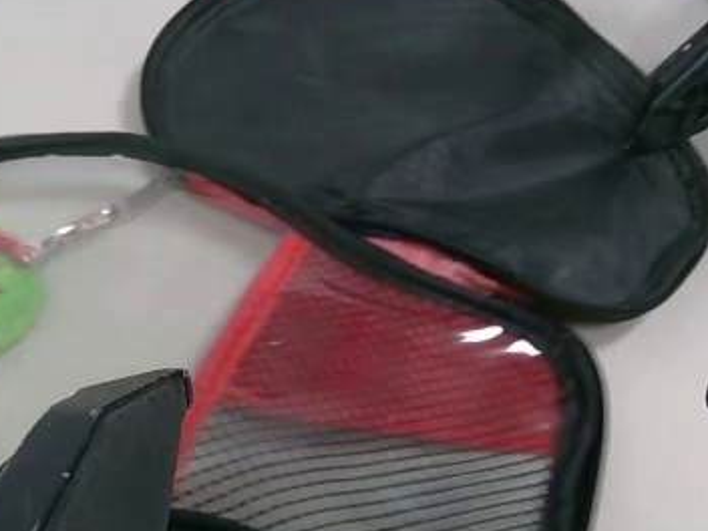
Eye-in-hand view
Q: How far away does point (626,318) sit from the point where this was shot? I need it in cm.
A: 25.9
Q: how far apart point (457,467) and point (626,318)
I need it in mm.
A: 81
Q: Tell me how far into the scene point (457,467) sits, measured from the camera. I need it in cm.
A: 22.4
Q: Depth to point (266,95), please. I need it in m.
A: 0.346
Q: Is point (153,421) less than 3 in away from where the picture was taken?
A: no
